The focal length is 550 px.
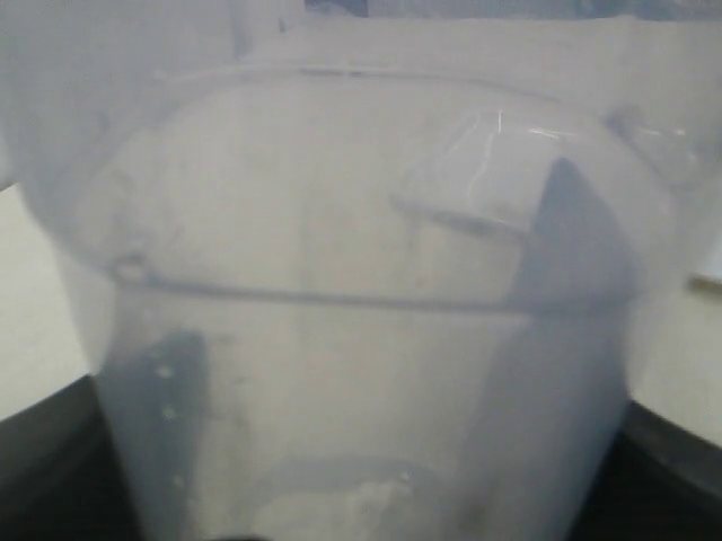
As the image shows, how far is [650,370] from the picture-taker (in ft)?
0.773

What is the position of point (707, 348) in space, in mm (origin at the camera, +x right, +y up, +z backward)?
(152, -45, -245)

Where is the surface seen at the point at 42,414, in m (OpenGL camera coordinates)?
(-0.042, -0.023, -0.075)

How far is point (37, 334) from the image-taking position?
0.919 ft

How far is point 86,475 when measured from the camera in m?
0.080

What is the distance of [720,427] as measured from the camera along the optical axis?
20.9 centimetres

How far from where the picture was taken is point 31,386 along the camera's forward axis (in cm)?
25.0

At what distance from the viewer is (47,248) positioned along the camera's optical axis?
0.349 m

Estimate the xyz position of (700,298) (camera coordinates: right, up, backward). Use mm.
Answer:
(166, -26, -273)

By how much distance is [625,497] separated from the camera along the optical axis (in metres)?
0.083

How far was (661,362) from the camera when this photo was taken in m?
0.239

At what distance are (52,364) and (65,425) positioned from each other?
0.214m

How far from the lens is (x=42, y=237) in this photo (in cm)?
36.1
